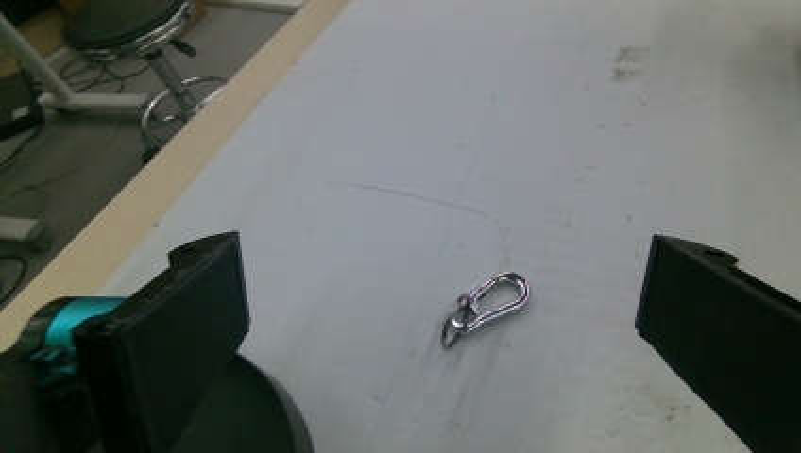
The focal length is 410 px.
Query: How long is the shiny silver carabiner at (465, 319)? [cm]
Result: 5.3 centimetres
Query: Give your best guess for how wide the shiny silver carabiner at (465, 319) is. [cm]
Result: 1.9 centimetres
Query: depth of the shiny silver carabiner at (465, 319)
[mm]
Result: 220 millimetres
